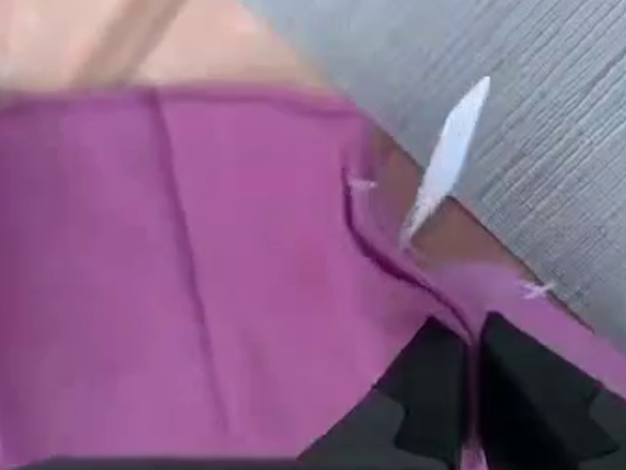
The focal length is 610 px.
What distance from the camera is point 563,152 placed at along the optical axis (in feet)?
0.774

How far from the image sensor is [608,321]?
9.90 inches

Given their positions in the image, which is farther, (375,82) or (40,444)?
(40,444)

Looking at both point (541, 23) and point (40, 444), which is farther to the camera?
point (40, 444)

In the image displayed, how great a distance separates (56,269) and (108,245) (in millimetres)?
30

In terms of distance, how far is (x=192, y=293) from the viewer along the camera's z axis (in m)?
0.283

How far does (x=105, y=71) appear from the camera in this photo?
0.269m

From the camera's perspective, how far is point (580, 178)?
23.7 centimetres

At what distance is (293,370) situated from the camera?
0.918 feet

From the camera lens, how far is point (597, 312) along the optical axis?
0.251 m

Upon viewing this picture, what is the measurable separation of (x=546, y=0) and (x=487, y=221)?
9.1cm

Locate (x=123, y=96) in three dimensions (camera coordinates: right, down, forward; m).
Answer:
(-0.077, -0.058, 0.270)

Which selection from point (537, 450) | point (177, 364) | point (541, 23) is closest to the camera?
point (537, 450)

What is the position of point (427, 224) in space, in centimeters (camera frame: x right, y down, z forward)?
(5.0, -0.4, 25.7)

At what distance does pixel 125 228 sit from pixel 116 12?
9.0 centimetres

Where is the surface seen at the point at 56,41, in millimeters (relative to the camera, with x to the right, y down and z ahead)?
(-103, -79, 270)

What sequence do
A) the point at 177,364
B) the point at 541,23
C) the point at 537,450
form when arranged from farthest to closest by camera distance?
the point at 177,364
the point at 541,23
the point at 537,450

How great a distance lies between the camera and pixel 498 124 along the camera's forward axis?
0.239m

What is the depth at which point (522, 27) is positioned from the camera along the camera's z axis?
226 mm

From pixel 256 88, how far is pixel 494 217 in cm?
11.3

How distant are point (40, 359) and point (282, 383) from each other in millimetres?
118

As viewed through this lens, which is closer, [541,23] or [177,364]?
[541,23]

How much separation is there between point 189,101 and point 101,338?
0.119m
